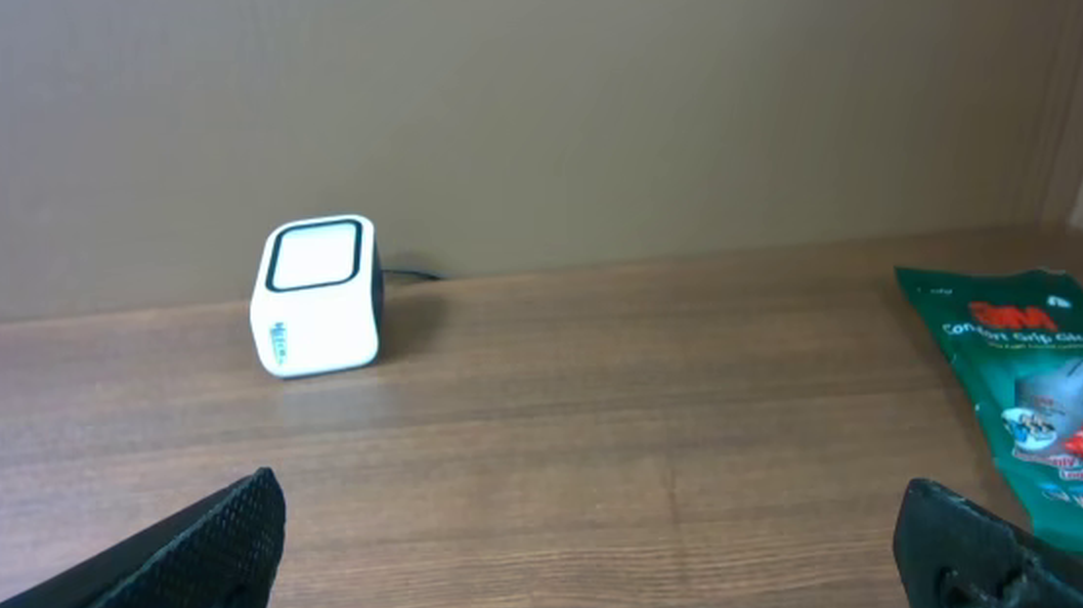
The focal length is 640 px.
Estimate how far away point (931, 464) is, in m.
0.362
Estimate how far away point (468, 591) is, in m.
0.308
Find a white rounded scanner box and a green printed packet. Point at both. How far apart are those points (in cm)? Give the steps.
White rounded scanner box: at (315, 307), depth ≈ 47.6 cm
Green printed packet: at (1019, 327), depth ≈ 46.3 cm
Difference in the image plane ≈ 52.2 cm
Depth difference = 47.6 - 46.3 = 1.3 cm
Distance = √(difference in the image plane² + depth difference²) = √(52.2² + 1.3²) = 52.2 cm
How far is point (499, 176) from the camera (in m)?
0.601
